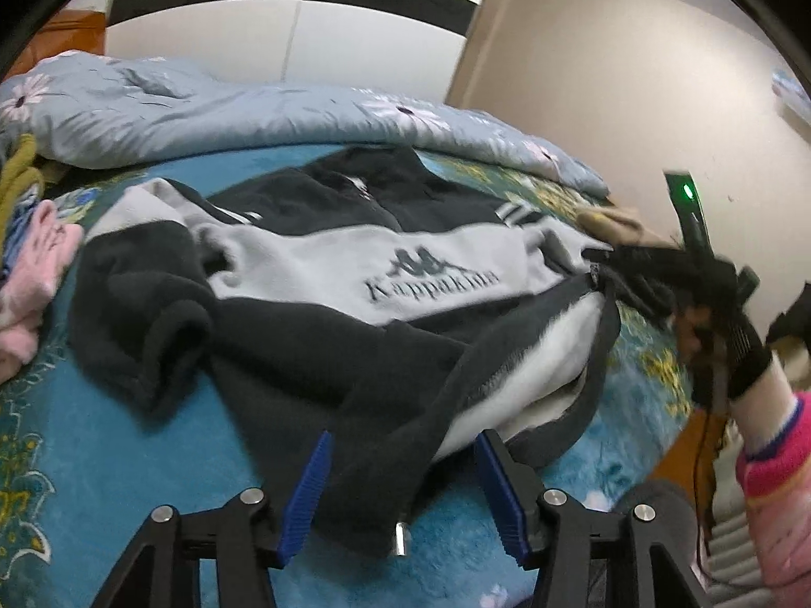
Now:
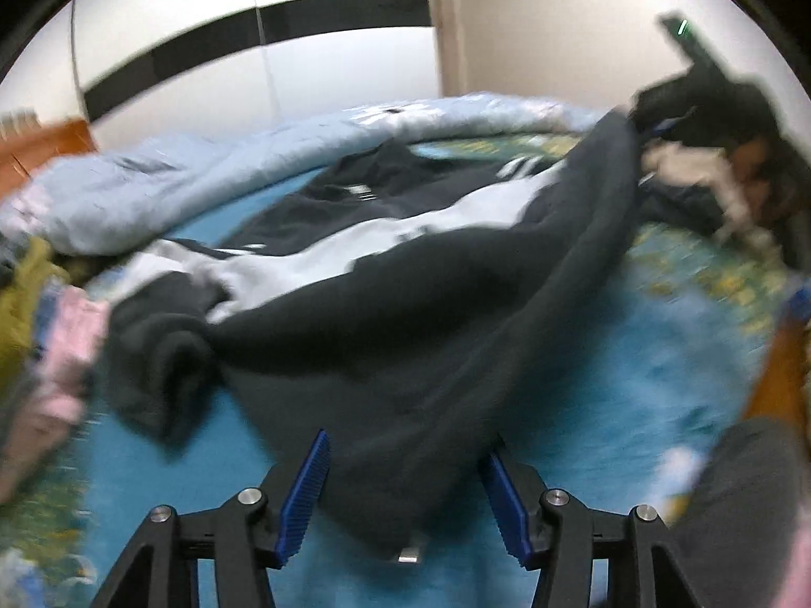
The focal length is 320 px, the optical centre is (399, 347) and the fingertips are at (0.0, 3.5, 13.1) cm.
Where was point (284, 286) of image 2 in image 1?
[287, 272]
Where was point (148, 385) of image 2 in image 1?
[142, 351]
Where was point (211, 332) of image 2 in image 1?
[217, 309]
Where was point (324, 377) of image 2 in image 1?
[316, 380]
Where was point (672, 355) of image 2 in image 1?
[607, 417]
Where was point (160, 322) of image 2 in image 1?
[166, 283]
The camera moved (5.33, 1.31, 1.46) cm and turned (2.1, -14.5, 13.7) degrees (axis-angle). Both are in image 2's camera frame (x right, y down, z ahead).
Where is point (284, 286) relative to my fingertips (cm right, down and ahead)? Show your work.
In image 1: (287, 272)
Lens distortion: small
With the camera's turn undone = (287, 272) rotated by (-2.1, 14.5, -13.7) degrees = (360, 306)
Disparity in x = 360 - 284 = 76 px
Pixels from centre = 360 - 399 = -39 px
Depth = (focal length * move right - pixels from centre * move ahead) / disparity = (320 * 5.33 - (-39) * 1.46) / 76 = (1705.6 - (-56.94)) / 76 = 1762.54 / 76 = 23.2 cm
Right of the camera ~ -8.9 cm
Down from the camera ~ -4.7 cm
From the fingertips = (right, down, depth) - fingertips = (-8.9, -4.7, 23.2) - (0.0, 3.5, 13.1) = (-8.9, -8.2, 10.1) cm
Would closing now pinch that exact spot? no
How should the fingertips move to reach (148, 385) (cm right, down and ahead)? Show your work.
In image 1: (142, 351)
Lens distortion: too large to triangulate
Depth ~ 15.7 cm
Right of the camera ~ -16.0 cm
Down from the camera ~ 2.5 cm
From the fingertips = (right, down, depth) - fingertips = (-16.0, 2.5, 15.7) - (0.0, 3.5, 13.1) = (-16.0, -1.0, 2.6) cm
Would closing now pinch that exact spot? no
